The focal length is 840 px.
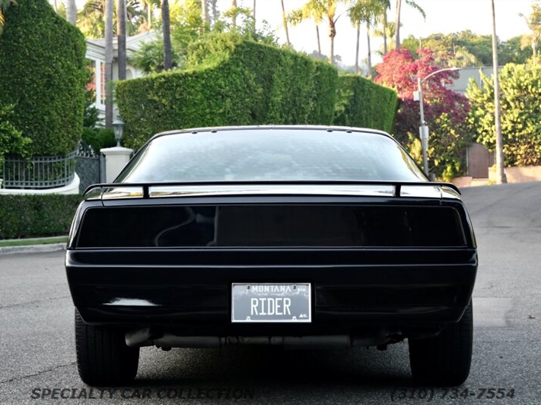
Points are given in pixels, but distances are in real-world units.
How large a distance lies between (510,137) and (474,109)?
3.38m

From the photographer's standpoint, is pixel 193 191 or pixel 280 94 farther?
pixel 280 94

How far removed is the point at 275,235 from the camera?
3.90 meters

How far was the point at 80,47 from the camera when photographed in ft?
68.4

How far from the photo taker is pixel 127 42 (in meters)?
43.9

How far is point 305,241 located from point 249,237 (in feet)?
0.85

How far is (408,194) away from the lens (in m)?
4.04

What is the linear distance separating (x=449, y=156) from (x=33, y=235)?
36523 millimetres

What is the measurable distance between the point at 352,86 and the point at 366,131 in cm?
3231

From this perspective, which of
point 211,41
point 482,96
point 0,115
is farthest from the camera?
point 482,96

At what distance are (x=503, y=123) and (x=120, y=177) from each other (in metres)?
49.1

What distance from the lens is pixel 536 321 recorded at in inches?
269

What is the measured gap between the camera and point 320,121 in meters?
30.7

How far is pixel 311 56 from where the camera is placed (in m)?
29.8

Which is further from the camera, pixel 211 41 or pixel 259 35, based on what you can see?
pixel 259 35

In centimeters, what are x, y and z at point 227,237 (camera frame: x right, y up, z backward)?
(-20, -16, -390)

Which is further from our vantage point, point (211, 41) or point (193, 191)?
point (211, 41)

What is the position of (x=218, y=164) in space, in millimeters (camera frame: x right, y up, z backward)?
(-289, 212, -4712)

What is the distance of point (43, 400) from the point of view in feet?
14.2

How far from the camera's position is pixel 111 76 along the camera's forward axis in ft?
127

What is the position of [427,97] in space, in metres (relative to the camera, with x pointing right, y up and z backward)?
(9.51, 6.37, -51.17)

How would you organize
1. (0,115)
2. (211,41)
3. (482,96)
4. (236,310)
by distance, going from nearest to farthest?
(236,310) → (0,115) → (211,41) → (482,96)

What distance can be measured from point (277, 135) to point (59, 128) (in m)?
15.7
